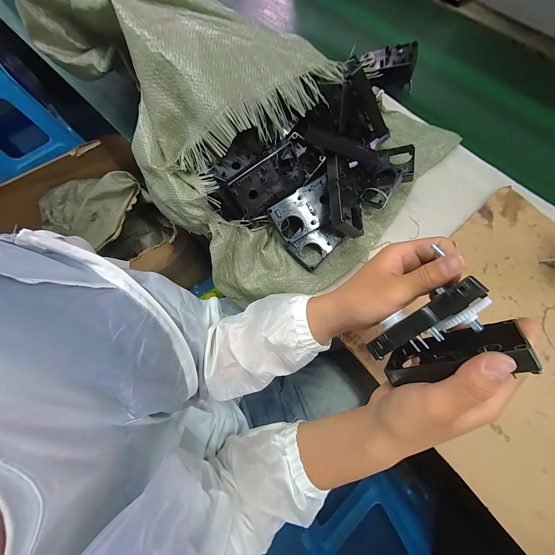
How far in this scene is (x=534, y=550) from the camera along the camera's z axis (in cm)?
26.9

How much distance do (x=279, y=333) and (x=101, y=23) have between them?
485mm

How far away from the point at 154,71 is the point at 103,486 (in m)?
0.42

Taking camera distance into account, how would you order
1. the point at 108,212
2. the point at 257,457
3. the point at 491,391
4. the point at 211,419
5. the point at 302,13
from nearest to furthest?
the point at 491,391 < the point at 257,457 < the point at 211,419 < the point at 302,13 < the point at 108,212

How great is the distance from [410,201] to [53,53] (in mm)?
632

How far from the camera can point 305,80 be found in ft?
1.09

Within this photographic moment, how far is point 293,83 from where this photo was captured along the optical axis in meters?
0.32

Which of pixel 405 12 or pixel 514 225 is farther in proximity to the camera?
pixel 405 12

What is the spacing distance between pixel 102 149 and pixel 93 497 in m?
1.23

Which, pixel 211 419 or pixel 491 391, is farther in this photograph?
pixel 211 419

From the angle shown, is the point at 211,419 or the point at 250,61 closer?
the point at 250,61

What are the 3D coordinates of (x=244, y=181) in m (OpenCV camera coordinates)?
(-0.043, -0.126, 0.311)

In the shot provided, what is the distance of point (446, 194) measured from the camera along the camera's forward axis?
41.0cm

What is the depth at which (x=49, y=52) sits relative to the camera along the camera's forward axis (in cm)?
38.3

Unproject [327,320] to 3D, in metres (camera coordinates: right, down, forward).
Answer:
(0.055, 0.047, 0.262)

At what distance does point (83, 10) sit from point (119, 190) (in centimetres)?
69.9

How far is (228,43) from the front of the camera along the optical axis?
11.93 inches

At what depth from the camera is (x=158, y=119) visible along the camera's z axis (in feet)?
1.01

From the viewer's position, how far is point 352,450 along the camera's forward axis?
0.23 m

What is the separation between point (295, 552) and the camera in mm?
1014

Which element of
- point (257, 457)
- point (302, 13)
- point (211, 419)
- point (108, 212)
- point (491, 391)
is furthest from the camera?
point (108, 212)

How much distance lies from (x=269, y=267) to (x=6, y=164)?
1.66 meters

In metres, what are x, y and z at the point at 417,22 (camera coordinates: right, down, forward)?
(0.373, -0.680, 0.637)
